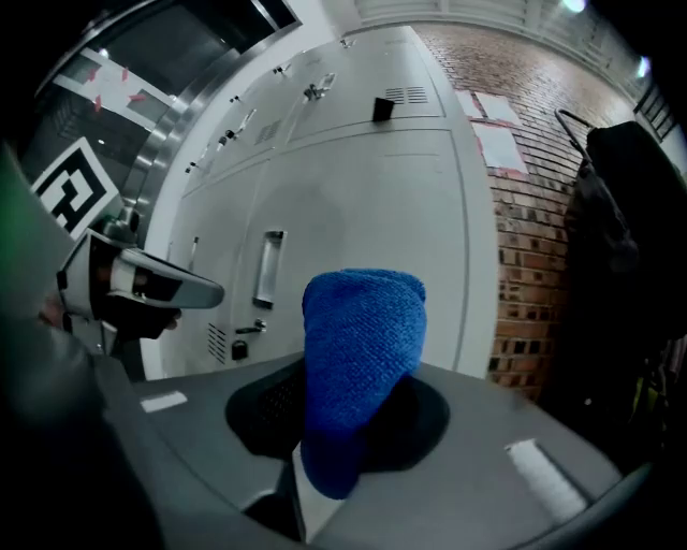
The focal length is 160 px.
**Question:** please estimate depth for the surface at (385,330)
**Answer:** ~6.4 centimetres

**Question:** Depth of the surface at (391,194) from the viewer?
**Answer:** ~15.8 centimetres

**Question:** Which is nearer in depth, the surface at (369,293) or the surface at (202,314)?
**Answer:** the surface at (369,293)

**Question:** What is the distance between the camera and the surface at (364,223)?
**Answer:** ~16.4 centimetres

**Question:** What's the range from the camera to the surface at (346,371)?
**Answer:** ~6.2 centimetres

